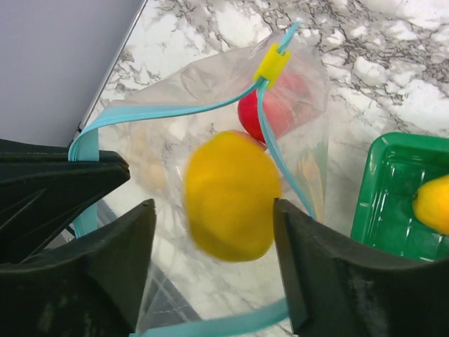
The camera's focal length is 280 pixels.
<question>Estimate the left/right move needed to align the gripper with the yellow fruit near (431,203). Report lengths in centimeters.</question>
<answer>right: 16.9 centimetres</answer>
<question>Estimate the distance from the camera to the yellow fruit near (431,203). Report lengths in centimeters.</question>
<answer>21.6 centimetres</answer>
